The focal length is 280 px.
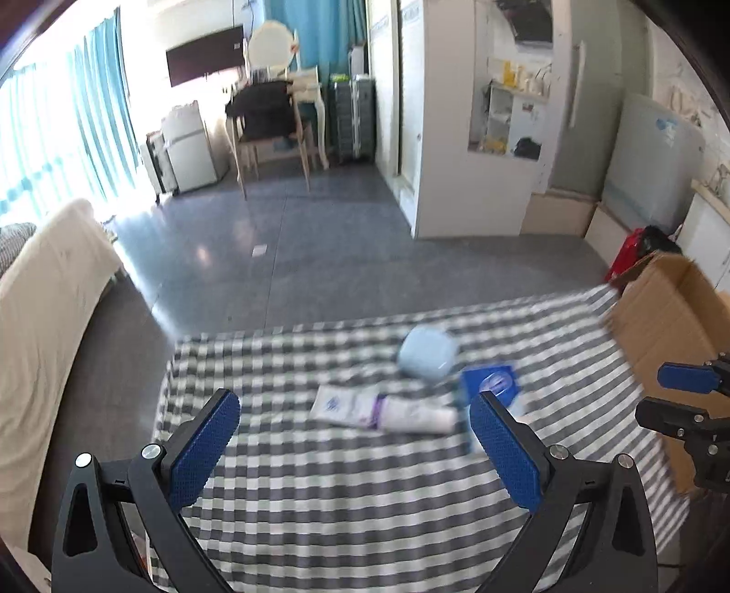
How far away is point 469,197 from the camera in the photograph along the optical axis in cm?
113.5

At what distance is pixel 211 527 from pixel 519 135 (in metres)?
1.491

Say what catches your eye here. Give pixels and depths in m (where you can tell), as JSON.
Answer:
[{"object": "open cardboard box", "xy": [675, 347]}, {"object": "grey-and-white checked cloth", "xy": [347, 502], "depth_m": 0.173}, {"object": "white tube", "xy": [388, 411], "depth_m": 0.211}, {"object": "pale blue rounded case", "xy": [427, 351], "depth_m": 0.236}, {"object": "blue tissue pack", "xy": [493, 381], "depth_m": 0.209}]

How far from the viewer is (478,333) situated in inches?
10.42

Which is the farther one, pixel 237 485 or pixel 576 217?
pixel 576 217

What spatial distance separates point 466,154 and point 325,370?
1135 millimetres

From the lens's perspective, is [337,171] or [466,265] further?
[337,171]

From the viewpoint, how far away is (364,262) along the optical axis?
1182 millimetres

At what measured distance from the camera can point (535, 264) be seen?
115.9 centimetres

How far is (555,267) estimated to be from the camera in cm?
114.6

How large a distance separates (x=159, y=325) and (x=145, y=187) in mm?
2313

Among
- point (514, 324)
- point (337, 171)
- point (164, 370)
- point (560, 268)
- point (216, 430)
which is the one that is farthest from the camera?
point (337, 171)

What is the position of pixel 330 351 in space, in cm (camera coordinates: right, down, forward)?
(-2.3, 3.6, 26.1)

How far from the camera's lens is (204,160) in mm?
1869

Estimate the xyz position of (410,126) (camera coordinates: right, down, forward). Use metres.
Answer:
(0.260, -0.870, 1.084)

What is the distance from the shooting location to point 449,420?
0.654 ft

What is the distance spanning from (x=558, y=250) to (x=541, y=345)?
1415 millimetres

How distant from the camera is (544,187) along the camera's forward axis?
44.60 inches
